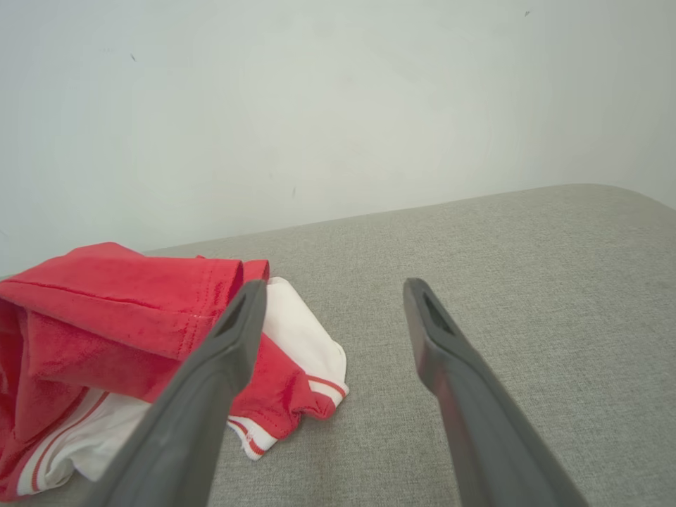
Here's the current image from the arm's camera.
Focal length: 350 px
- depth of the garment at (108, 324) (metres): 0.16
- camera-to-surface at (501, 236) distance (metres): 0.32
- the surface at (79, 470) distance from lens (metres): 0.18
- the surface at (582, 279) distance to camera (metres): 0.25
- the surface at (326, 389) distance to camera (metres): 0.19
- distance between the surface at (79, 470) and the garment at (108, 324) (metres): 0.09
